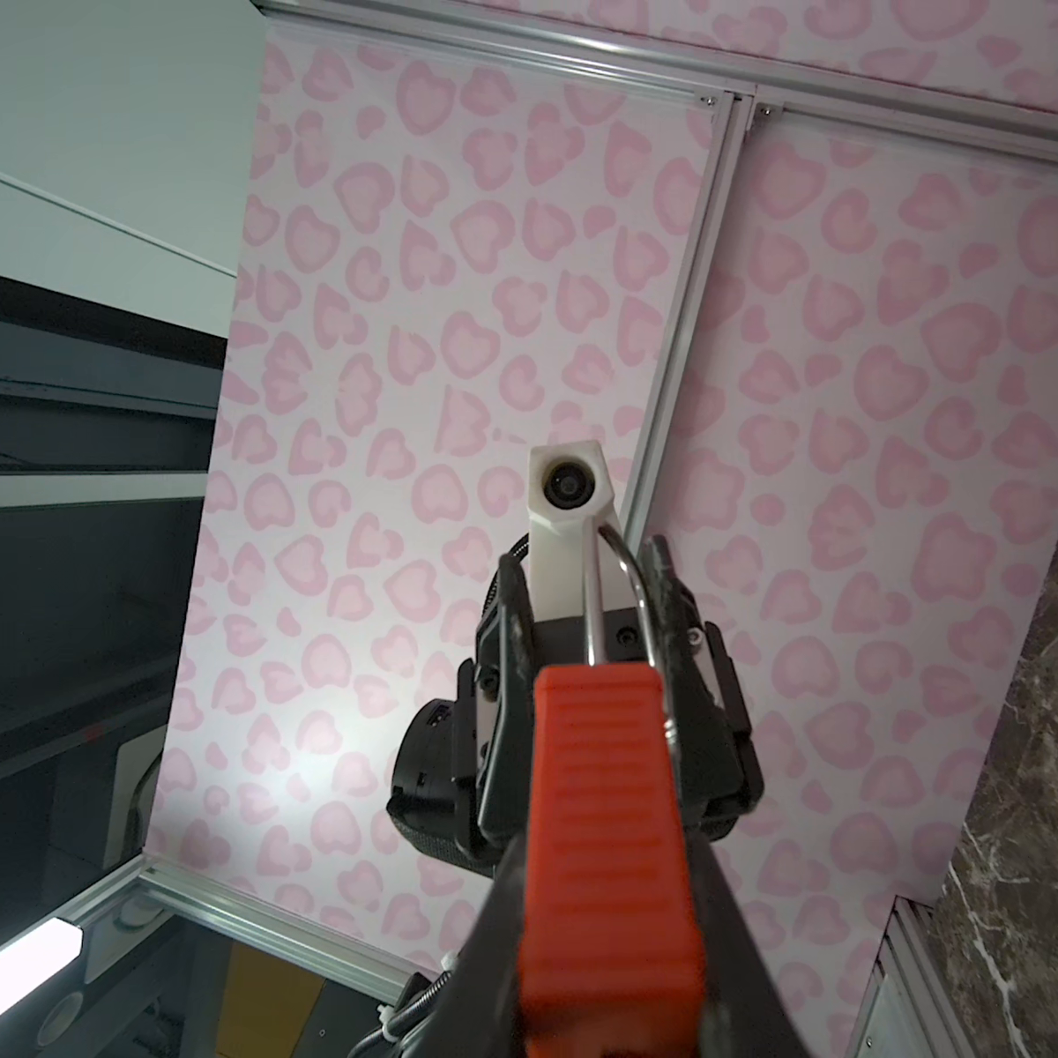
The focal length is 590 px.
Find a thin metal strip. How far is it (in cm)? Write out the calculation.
Location: (318, 949)
Edges: (138, 874), (403, 985)
Apparent span = sqrt((403 - 138)**2 + (985 - 874)**2) = 287 px
Actual span ~ 37.8 cm
Distance = focal length * actual span / apparent span = 590 * 37.8 / 287 = 77.7 cm
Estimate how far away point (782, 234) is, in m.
0.623
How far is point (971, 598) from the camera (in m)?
0.624
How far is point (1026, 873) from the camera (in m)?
0.470
